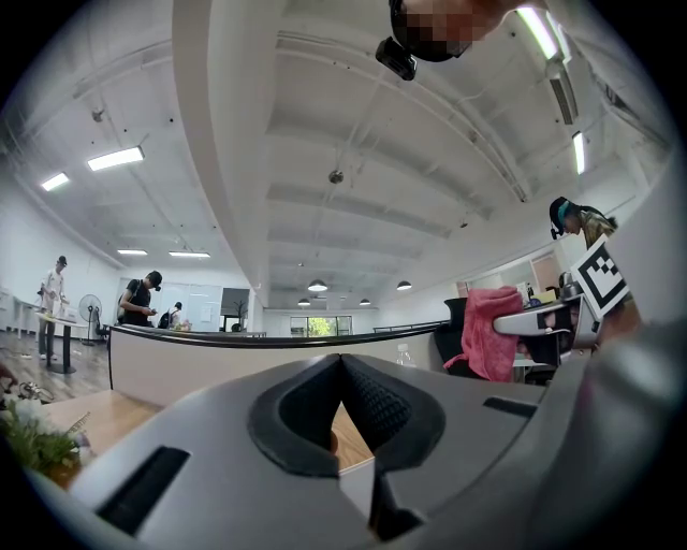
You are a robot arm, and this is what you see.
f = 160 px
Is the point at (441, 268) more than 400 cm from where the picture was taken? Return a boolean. True
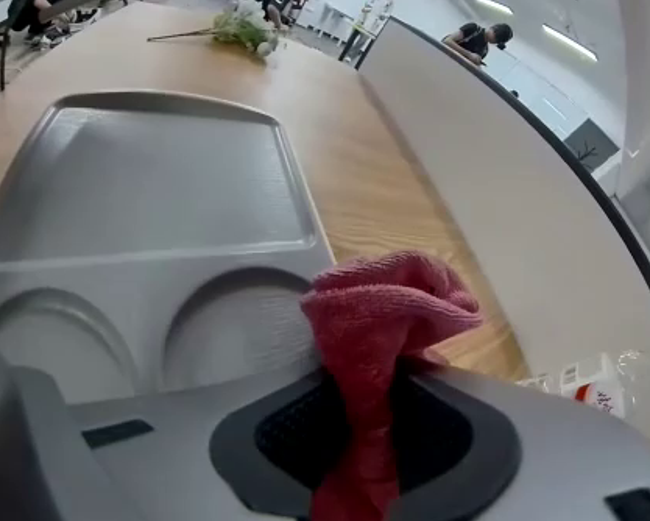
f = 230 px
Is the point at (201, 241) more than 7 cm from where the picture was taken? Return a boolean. True
